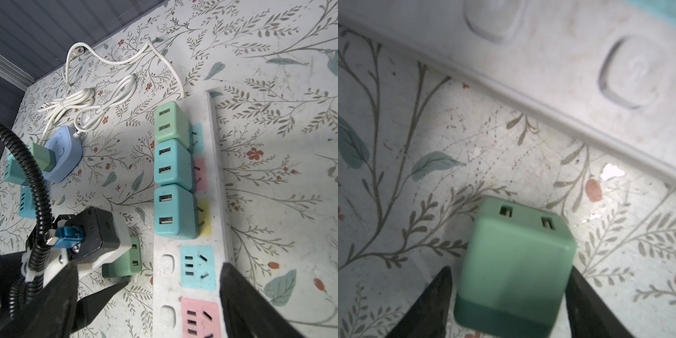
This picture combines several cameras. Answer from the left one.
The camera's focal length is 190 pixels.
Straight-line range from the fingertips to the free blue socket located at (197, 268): 0.103m.
